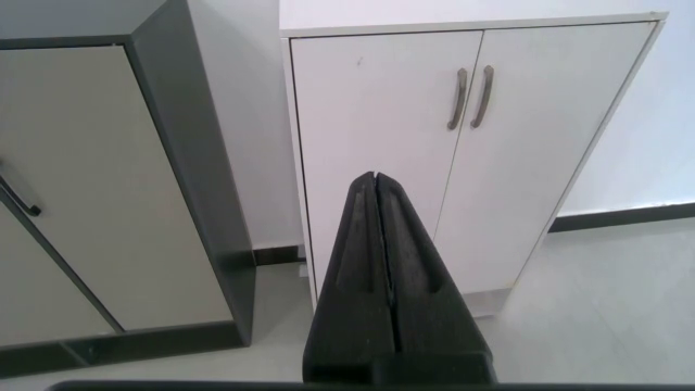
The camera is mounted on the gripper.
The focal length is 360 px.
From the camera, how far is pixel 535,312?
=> It's 1.034 meters away.
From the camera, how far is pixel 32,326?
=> It's 0.751 meters away.
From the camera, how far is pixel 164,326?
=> It's 0.828 meters away.
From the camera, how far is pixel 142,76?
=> It's 0.452 meters away.
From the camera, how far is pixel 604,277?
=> It's 1.124 meters away.
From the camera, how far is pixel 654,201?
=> It's 1.299 meters away.
